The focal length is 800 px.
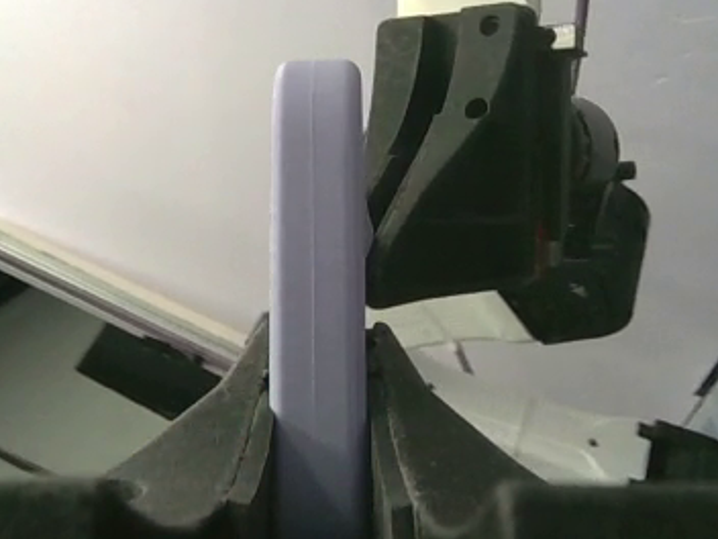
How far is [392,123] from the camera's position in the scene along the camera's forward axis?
28.3cm

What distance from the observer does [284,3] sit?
80.9cm

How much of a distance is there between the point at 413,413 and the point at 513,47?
202 millimetres

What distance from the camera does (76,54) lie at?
0.883m

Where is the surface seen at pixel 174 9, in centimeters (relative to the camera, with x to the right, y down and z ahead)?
(-19.7, -27.8, 83.8)

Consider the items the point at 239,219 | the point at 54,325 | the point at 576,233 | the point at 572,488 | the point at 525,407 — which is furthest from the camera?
the point at 54,325

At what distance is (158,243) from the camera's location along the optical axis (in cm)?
95.1

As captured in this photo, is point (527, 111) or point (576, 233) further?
point (576, 233)

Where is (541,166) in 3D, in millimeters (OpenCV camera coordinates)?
(67, -38, 295)

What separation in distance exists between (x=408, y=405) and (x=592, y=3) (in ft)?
2.392

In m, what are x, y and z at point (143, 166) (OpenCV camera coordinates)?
(-0.249, -0.119, 0.916)

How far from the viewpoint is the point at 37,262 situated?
0.966 metres

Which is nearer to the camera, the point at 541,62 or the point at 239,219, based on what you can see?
the point at 541,62

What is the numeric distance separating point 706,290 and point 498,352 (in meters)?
0.227

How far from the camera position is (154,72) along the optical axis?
870 millimetres

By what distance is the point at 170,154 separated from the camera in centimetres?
90.2

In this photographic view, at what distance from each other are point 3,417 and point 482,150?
3.554 meters

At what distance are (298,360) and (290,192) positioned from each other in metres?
0.022

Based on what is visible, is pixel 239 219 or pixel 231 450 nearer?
pixel 231 450

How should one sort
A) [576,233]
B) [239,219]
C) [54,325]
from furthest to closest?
[54,325], [239,219], [576,233]

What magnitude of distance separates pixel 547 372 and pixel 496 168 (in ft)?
2.183

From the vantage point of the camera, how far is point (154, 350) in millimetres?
961

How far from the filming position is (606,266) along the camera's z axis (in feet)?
1.291
